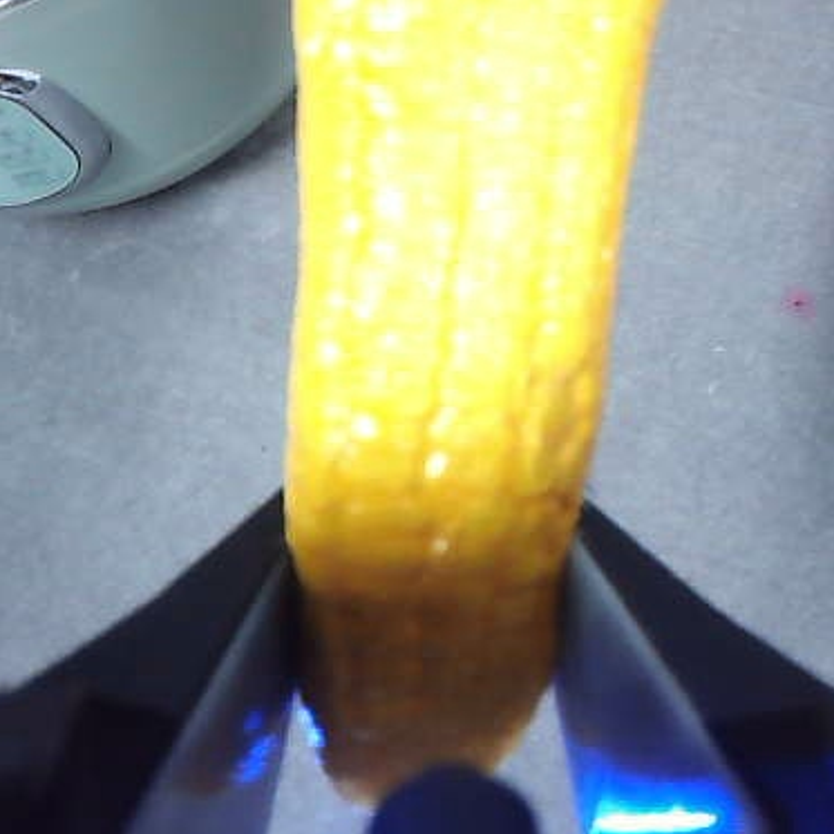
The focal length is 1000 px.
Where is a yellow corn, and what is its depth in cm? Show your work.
Position in the image: (466, 182)
Edge pixels: (299, 291), (614, 292)
Apparent size = √((614 - 299)² + (292 - 291)²) = 315 px
Real size ≈ 3.1 cm
Depth = focal length × real size / apparent size = 1000 × 3.1 / 315 = 9.8 cm
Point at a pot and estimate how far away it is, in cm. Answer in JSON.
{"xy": [155, 95], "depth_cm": 35.0}
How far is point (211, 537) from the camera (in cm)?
37.2
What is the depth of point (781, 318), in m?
0.37
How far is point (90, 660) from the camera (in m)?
0.10
